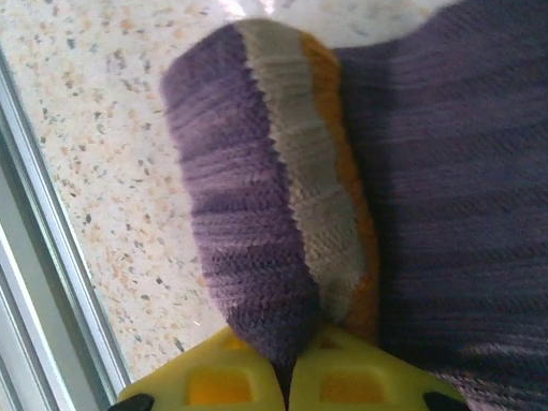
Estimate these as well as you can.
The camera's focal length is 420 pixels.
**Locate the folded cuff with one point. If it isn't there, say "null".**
(313, 197)

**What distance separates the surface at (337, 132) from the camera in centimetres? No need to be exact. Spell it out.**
Eight centimetres.

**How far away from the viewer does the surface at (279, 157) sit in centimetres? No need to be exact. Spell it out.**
Eight centimetres.

